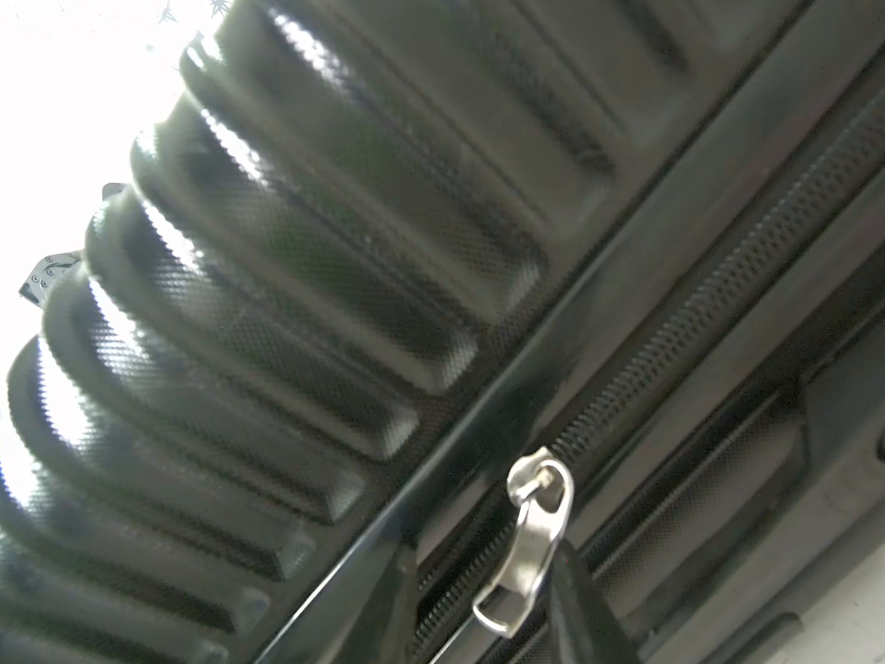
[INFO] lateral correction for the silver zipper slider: Right: 0.013m.
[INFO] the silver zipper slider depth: 0.093m.
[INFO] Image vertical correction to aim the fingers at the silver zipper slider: Up.
